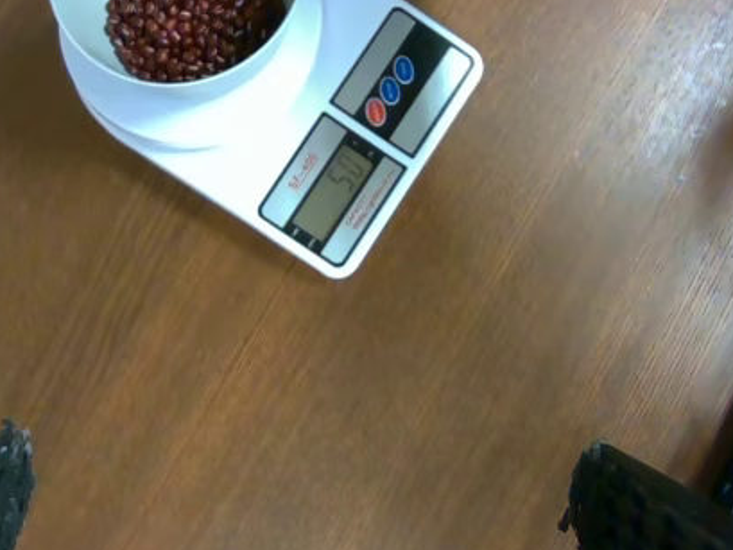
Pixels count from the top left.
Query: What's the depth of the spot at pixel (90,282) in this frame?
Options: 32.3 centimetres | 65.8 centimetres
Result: 32.3 centimetres
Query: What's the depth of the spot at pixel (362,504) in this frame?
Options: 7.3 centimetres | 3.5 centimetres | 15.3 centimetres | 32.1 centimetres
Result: 32.1 centimetres
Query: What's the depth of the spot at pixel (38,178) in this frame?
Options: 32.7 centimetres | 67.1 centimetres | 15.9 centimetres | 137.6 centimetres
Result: 32.7 centimetres
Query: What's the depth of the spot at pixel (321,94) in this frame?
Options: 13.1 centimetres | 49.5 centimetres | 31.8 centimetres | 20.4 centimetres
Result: 31.8 centimetres
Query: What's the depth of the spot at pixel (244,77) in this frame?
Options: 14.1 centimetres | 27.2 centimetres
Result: 27.2 centimetres
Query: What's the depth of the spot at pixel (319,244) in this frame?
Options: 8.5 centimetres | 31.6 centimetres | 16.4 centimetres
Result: 31.6 centimetres
